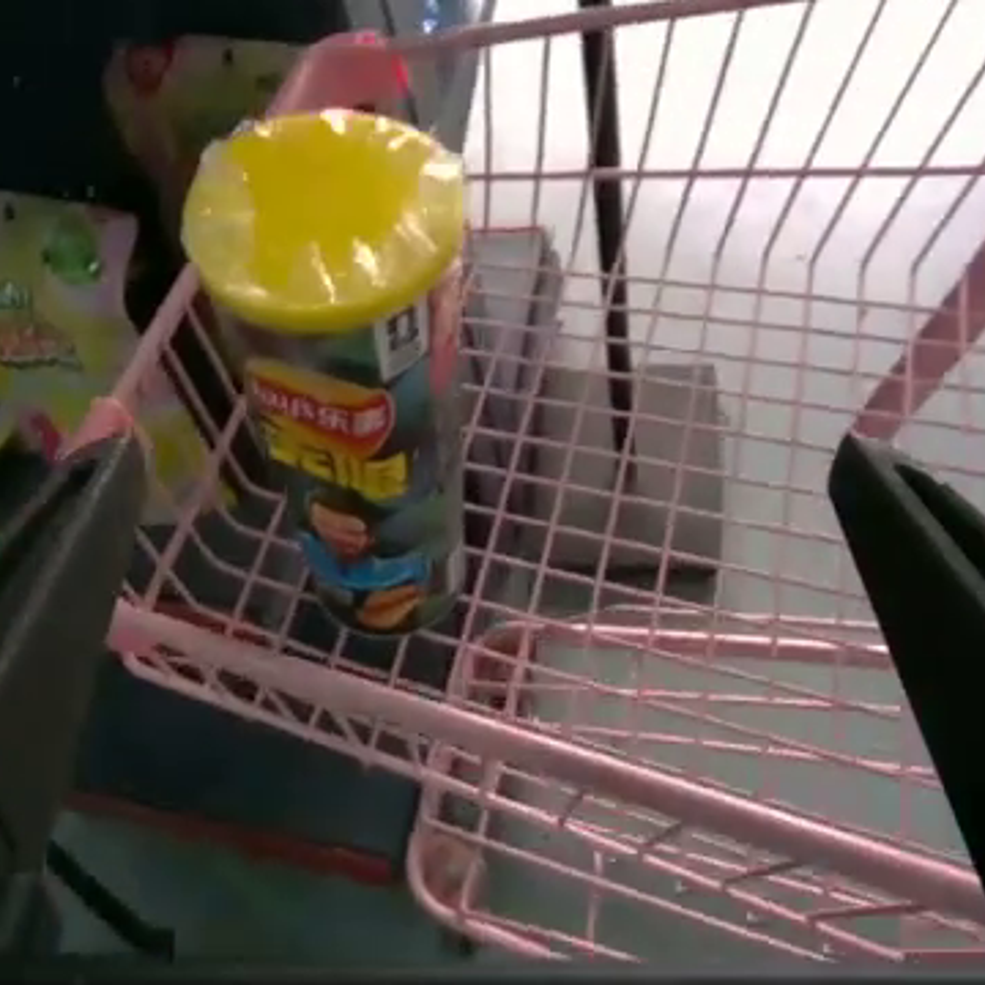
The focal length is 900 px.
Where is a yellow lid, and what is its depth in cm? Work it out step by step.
Pixel: (324, 214)
Edge pixels: (184, 221), (463, 221)
Size in the image = 463 - 184 = 279 px
True size ≈ 6.8 cm
Depth = focal length · true size / size in the image = 900 · 6.8 / 279 = 21.9 cm
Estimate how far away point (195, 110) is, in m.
0.51
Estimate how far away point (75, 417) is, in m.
0.50
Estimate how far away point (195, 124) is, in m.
0.51
